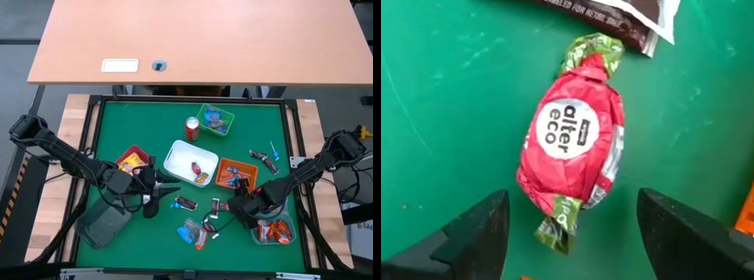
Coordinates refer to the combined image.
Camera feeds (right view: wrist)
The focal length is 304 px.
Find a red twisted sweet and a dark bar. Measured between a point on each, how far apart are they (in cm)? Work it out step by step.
Red twisted sweet: pixel (572, 143), depth ≈ 9.8 cm
Dark bar: pixel (590, 4), depth ≈ 10.5 cm
Offset in the image plane ≈ 4.9 cm
Depth offset = 10.5 - 9.8 = 0.7 cm
Straight-line distance = √(offset in the image plane² + depth offset²) = √(4.9² + 0.7²) = 4.9 cm
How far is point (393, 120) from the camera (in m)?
0.109
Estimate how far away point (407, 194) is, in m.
0.110
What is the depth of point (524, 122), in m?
0.113
